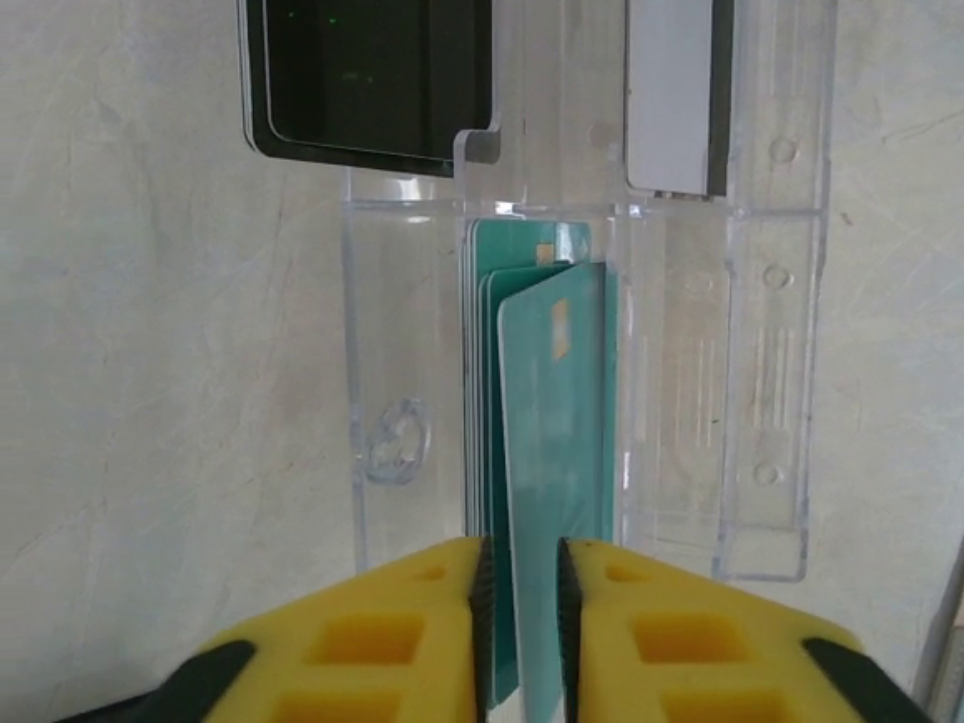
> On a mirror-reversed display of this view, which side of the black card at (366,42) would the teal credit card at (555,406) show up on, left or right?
Left.
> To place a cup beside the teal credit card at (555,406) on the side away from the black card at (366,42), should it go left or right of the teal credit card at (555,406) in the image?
Right.
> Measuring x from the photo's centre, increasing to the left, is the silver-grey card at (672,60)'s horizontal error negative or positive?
Negative.
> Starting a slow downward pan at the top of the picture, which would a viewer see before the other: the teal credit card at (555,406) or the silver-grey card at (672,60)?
The silver-grey card.
